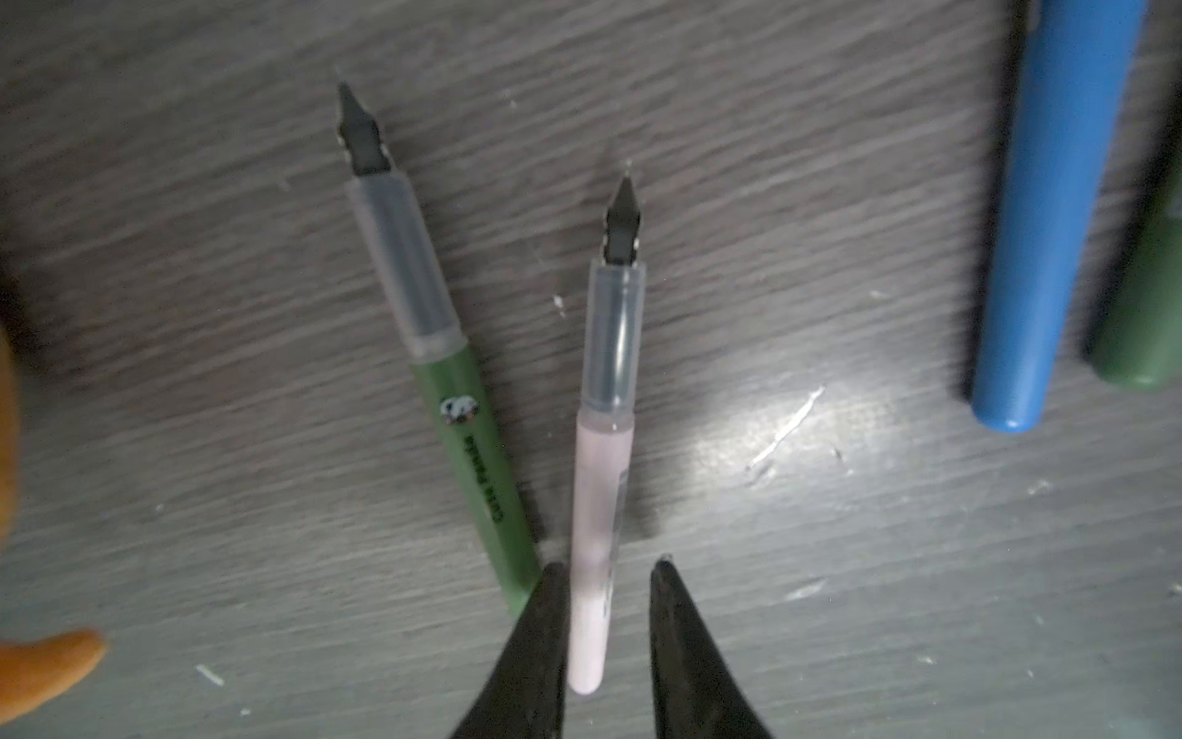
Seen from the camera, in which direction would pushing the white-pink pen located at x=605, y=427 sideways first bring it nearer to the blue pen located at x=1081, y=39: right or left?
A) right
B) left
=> A) right
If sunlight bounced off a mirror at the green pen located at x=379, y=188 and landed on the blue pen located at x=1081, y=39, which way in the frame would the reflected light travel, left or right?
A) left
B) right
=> B) right
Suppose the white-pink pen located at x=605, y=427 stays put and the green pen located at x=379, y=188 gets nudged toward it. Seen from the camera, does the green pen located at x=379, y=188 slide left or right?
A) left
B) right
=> B) right
